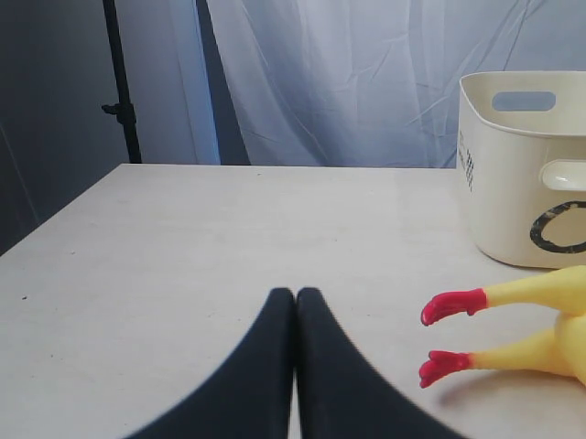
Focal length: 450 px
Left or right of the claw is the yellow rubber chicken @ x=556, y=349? Right.
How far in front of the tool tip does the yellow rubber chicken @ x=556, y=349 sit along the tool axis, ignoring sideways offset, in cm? 15.8 centimetres.
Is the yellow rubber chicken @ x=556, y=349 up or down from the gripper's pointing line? Down.
